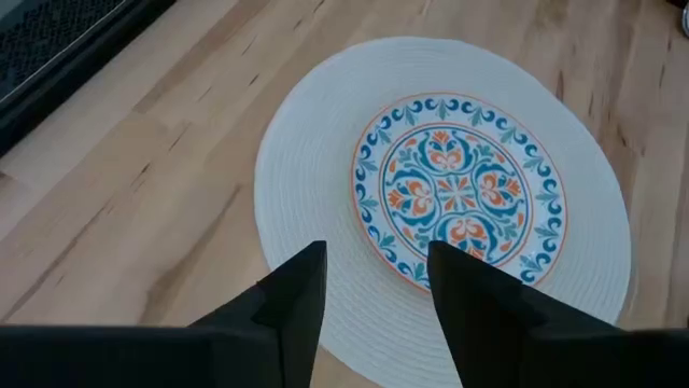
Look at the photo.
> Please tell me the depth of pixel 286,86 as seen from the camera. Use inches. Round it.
14 inches
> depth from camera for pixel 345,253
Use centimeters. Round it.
30 centimeters
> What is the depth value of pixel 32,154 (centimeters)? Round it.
29 centimeters
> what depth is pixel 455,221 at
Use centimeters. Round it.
32 centimeters
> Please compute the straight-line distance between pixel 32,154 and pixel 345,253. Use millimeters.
277 millimeters
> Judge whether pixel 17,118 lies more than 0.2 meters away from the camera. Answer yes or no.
yes
